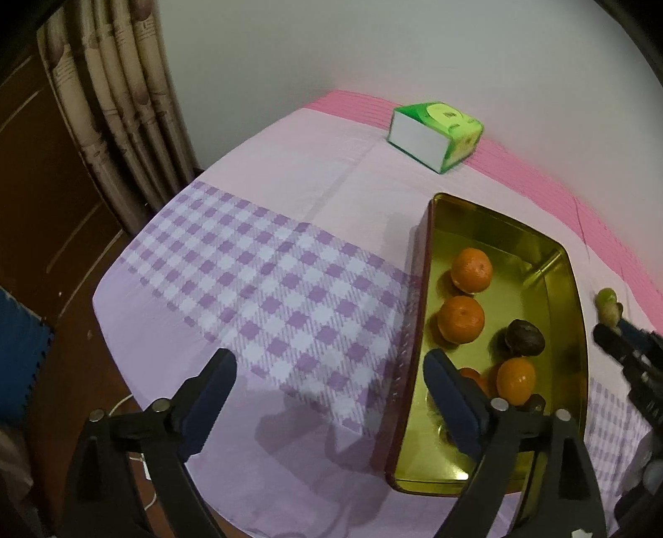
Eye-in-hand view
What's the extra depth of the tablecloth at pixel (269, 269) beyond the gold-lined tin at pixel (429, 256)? around 4.2 centimetres
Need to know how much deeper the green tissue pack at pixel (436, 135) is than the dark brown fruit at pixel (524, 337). around 11.3 centimetres
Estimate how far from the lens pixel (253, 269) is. around 21.7 centimetres
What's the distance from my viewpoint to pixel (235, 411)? around 15.4 centimetres
